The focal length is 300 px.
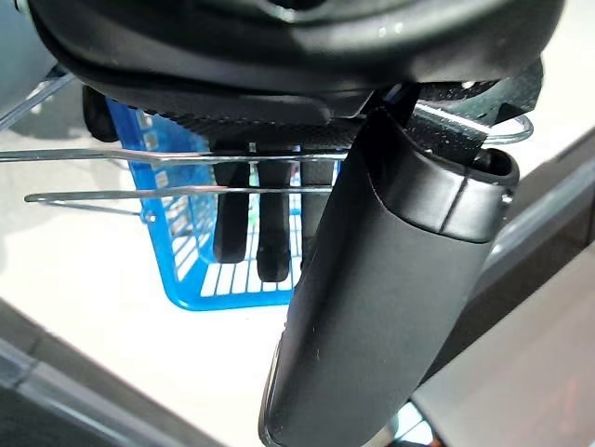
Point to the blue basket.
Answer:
[187,271]

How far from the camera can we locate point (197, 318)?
75.5 centimetres

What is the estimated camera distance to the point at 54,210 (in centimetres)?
55.0
